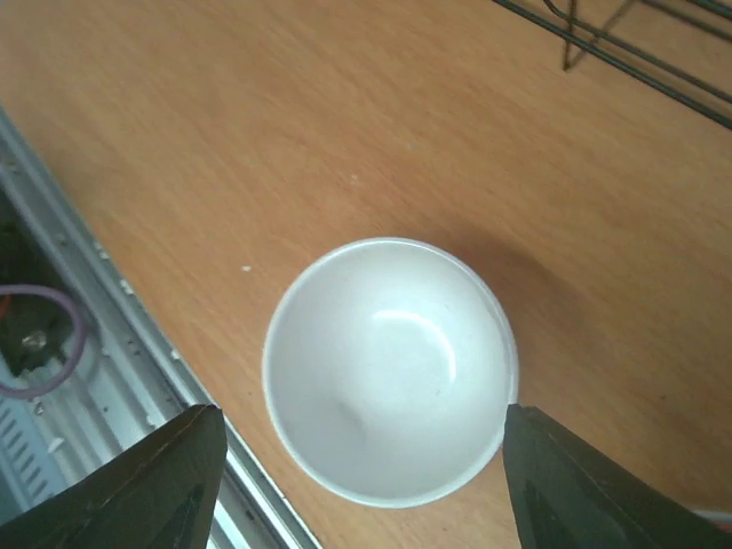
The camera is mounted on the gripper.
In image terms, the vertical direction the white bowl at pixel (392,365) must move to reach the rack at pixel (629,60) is up.
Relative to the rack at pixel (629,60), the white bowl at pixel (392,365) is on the left in the image.
